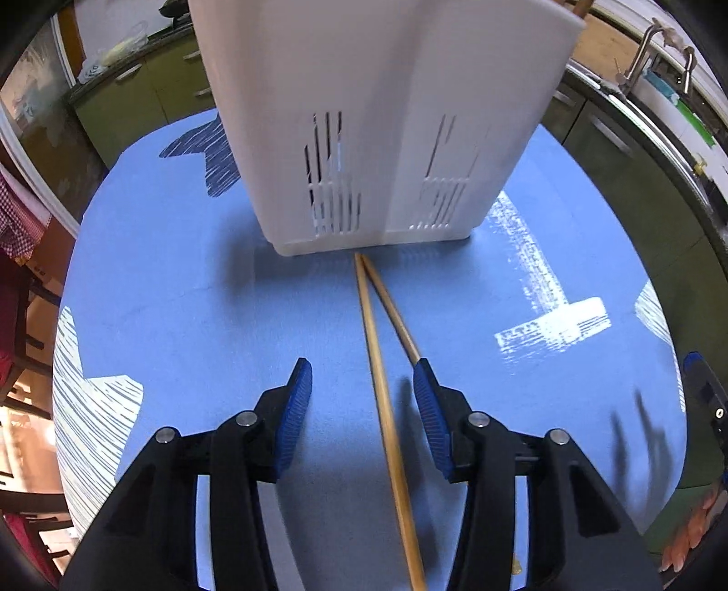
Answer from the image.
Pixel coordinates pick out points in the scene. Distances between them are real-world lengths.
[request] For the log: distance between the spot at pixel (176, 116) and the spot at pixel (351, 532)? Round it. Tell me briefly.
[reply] They're about 160 cm apart.
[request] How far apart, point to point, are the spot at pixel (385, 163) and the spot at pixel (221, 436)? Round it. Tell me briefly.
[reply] It's about 12 cm.
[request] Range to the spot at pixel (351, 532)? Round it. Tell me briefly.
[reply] Roughly 10 cm from the viewpoint.
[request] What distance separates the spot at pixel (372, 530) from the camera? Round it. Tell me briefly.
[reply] Roughly 11 cm from the viewpoint.
